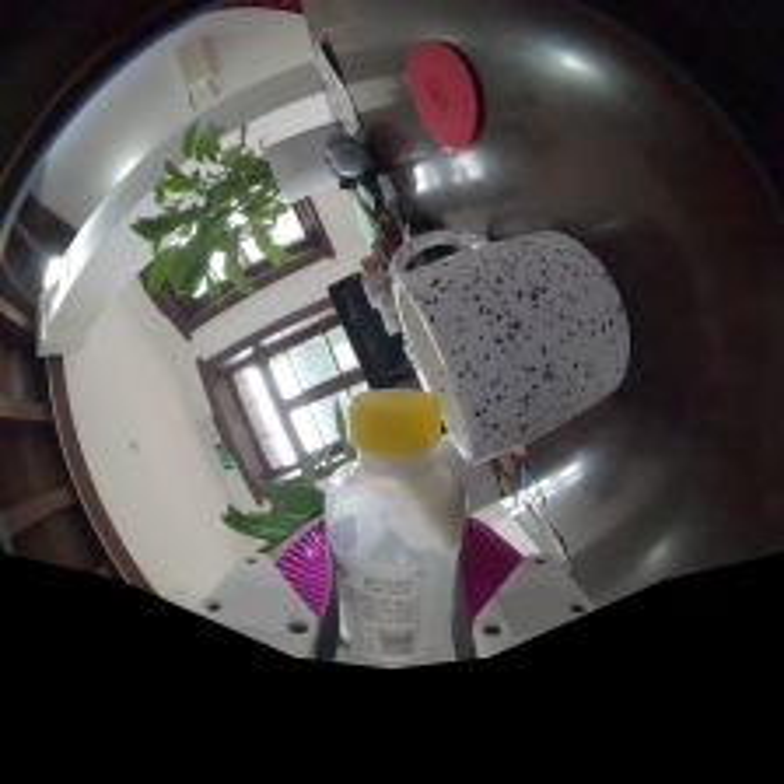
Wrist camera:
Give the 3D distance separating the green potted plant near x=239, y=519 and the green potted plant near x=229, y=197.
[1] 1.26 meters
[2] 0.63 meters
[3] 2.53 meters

[2]

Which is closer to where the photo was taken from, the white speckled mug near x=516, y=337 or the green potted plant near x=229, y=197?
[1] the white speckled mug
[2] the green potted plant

[1]

